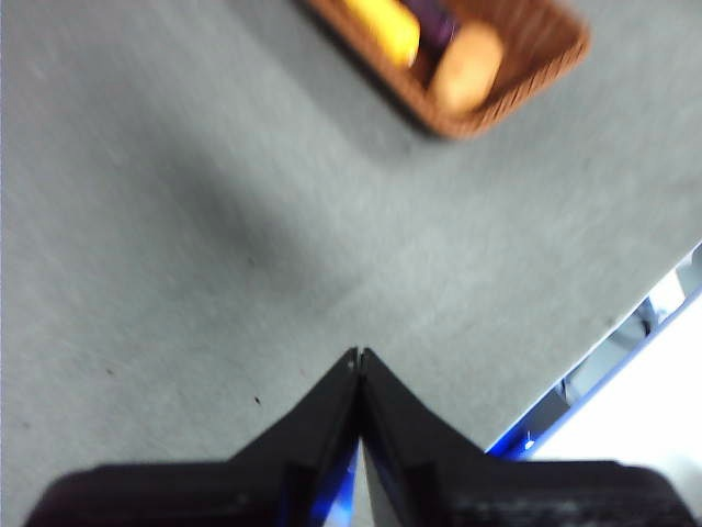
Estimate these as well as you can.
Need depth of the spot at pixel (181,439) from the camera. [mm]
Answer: 409 millimetres
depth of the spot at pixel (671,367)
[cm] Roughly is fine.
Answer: 45 centimetres
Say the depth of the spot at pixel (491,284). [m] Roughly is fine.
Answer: 0.46 metres
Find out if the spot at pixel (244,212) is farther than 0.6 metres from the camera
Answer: nope
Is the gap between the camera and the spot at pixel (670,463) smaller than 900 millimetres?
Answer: yep
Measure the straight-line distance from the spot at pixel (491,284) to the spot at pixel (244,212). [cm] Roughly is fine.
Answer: 24 centimetres
